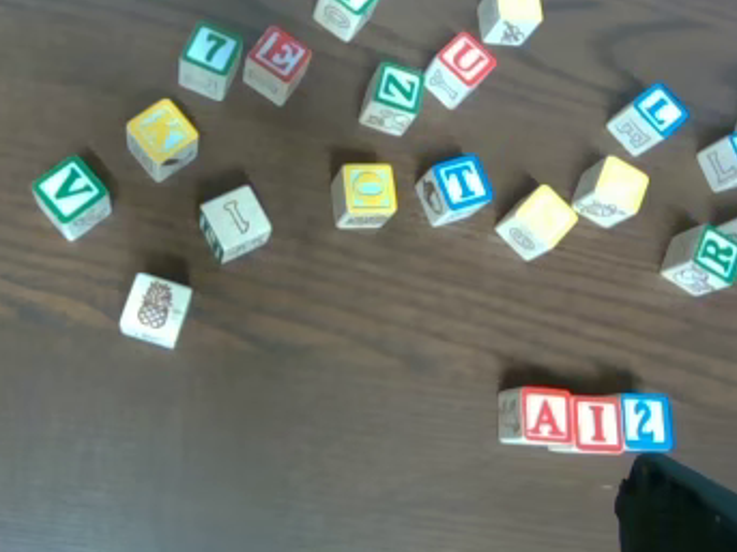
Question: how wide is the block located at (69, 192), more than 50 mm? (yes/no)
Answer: no

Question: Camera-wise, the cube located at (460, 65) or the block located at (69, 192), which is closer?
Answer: block

